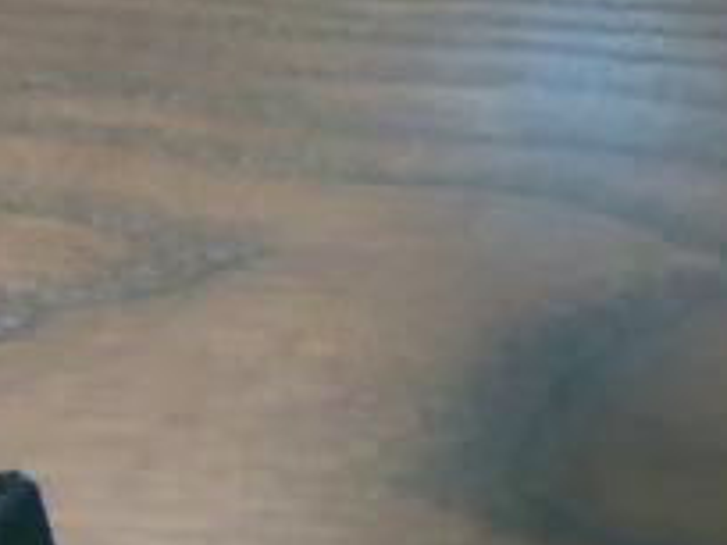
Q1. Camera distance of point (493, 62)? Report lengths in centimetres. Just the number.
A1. 20.9

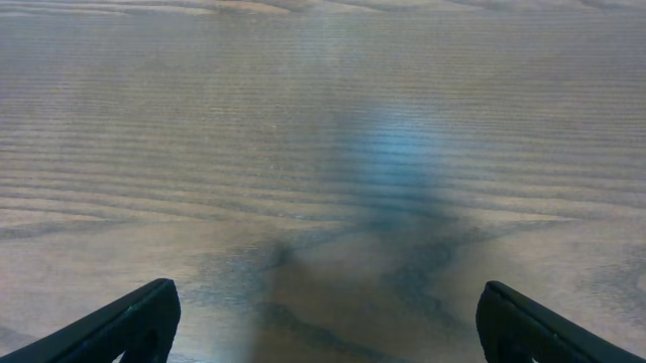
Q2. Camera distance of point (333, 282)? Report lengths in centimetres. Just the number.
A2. 17.4

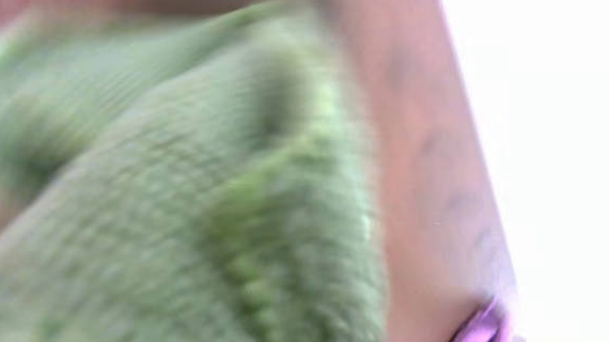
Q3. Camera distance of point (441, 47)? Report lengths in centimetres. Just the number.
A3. 28.3

